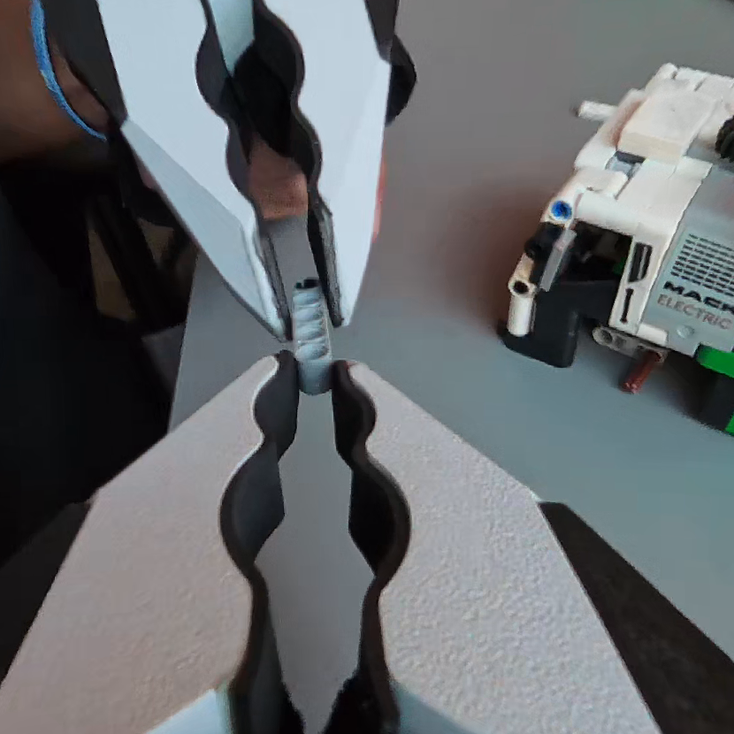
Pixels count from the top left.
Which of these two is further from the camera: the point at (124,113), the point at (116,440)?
the point at (116,440)
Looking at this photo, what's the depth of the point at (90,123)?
around 0.337 m
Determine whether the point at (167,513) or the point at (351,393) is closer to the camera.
the point at (167,513)
